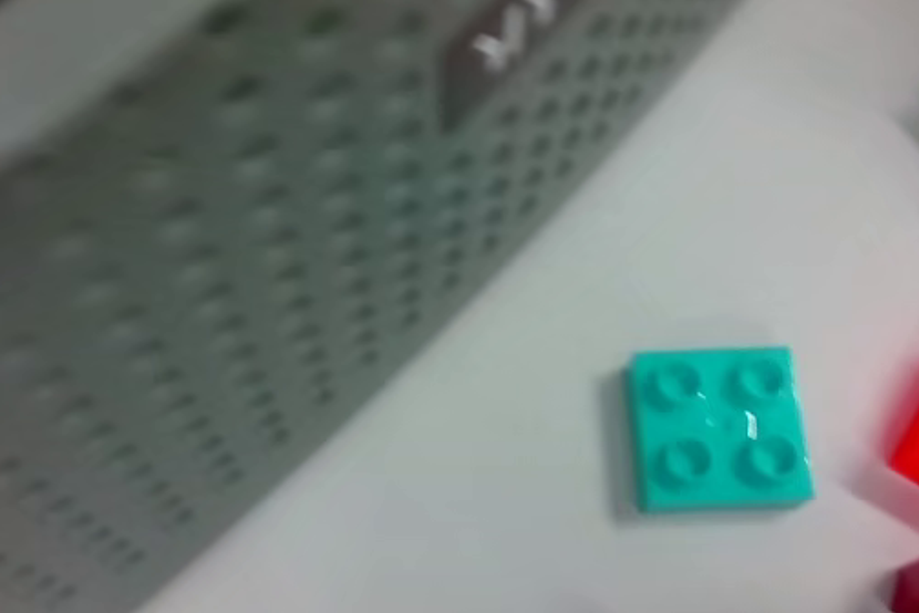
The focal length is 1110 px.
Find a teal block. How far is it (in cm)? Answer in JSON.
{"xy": [719, 436], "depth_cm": 21.8}
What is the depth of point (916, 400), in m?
0.229
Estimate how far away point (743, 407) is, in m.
0.220
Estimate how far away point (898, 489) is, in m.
0.223
